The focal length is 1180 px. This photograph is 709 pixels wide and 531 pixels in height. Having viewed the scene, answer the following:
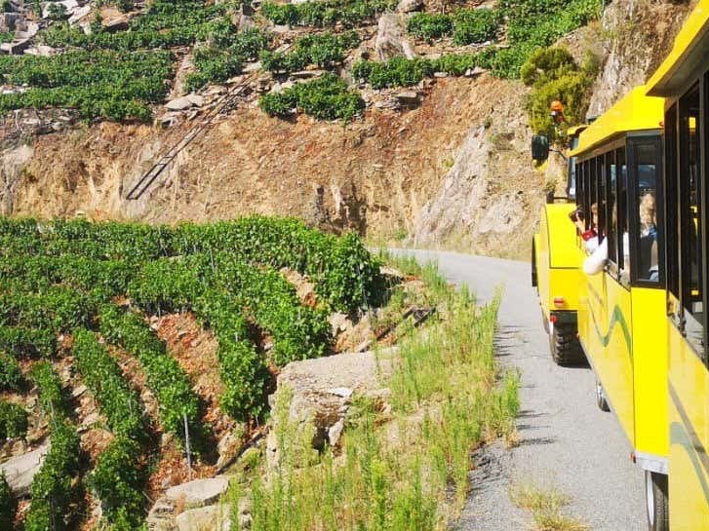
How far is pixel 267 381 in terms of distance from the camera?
1999 cm

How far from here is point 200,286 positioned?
28.3 meters

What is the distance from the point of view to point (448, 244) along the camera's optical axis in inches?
1454

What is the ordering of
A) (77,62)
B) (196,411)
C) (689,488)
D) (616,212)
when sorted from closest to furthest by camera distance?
(689,488) < (616,212) < (196,411) < (77,62)

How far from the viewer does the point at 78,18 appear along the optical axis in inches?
2924

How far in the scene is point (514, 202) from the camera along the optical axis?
34.1 metres

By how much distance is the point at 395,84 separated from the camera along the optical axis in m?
47.3

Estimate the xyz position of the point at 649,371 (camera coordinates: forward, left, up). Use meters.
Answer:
(6.34, -1.59, -0.57)

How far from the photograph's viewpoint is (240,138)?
48022mm

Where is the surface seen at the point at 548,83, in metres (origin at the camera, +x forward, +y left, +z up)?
(32.44, -5.32, 5.00)

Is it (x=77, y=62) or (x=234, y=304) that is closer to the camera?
(x=234, y=304)

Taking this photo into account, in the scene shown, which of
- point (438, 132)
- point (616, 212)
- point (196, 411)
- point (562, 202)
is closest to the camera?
point (616, 212)

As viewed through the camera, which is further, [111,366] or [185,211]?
[185,211]

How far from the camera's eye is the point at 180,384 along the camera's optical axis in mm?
21405

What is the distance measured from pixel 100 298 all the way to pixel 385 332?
591 inches

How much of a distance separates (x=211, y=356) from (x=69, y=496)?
17.1 ft

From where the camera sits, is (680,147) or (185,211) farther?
(185,211)

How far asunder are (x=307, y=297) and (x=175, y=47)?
143 ft

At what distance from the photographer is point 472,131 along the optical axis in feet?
131

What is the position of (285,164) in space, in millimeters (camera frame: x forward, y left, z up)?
(46044, 2692, 3944)

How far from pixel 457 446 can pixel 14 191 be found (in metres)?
46.4

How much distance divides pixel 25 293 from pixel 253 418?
716 inches

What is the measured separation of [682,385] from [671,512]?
2.92 feet
